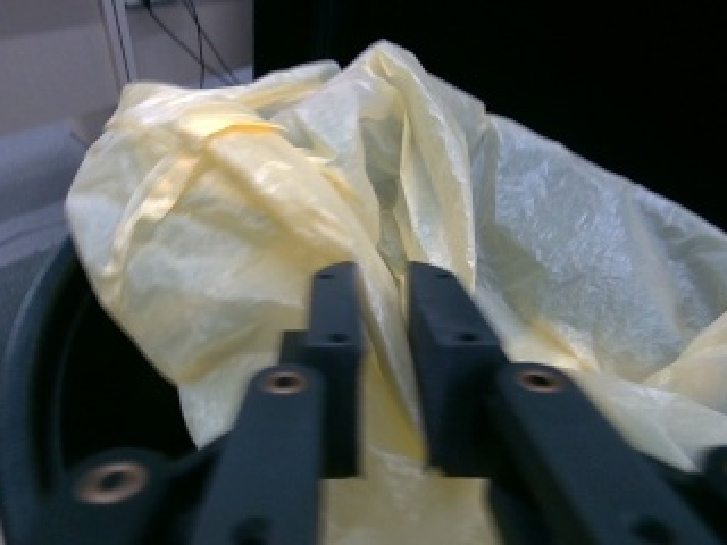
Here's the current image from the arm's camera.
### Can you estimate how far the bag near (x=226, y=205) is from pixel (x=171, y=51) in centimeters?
approx. 154.7cm

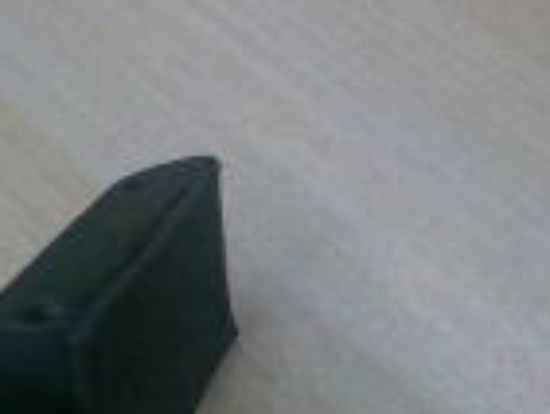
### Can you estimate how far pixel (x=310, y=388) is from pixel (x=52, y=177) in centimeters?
approx. 4.8cm

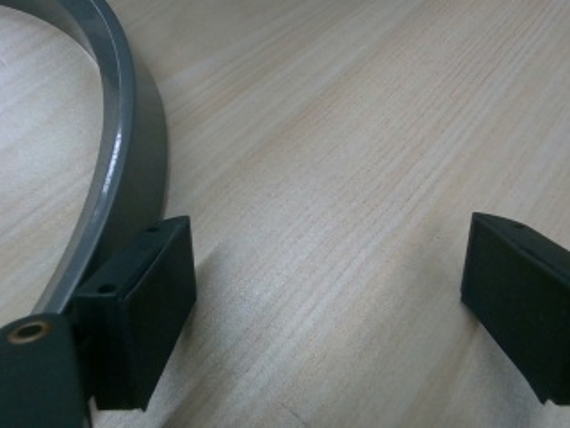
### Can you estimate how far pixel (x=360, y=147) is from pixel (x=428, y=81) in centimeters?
approx. 4.2cm

